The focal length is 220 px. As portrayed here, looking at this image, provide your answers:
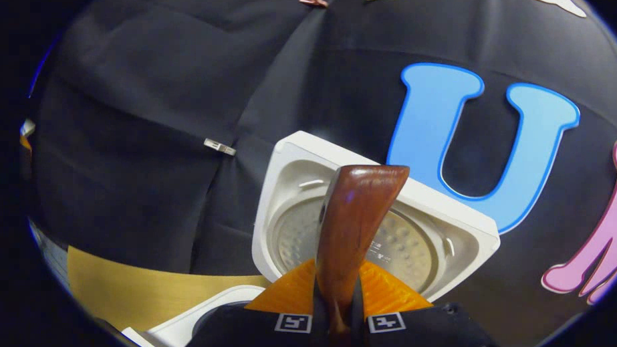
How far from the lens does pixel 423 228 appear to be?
0.492 feet

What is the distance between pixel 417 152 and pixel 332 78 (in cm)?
34.1

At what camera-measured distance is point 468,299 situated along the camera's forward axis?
0.23m

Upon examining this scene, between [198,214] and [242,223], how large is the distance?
230 mm

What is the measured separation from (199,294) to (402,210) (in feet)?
1.45

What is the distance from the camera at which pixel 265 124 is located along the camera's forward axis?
648mm

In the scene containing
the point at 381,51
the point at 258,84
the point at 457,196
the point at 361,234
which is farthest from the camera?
the point at 258,84

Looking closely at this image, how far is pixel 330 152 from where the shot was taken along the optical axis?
0.570 ft

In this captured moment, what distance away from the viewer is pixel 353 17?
1.520ft

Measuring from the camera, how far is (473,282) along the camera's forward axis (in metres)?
0.23

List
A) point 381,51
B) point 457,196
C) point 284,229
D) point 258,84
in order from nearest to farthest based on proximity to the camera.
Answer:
1. point 284,229
2. point 457,196
3. point 381,51
4. point 258,84

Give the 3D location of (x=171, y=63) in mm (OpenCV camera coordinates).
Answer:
(-393, -331, 428)

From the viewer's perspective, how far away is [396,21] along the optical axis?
350 mm

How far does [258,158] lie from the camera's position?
0.65 meters

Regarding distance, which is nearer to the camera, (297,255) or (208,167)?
(297,255)

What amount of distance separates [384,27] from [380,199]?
52.7 cm

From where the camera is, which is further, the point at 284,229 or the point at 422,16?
the point at 422,16

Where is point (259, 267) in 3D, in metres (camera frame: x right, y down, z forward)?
(-0.066, 0.136, 0.246)

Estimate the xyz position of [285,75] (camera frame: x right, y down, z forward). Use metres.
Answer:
(-0.081, -0.360, 0.629)

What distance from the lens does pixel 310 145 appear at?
0.18 m

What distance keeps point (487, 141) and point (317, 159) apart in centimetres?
26.5

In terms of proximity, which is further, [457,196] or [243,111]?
[243,111]

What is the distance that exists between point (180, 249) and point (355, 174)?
96.8cm
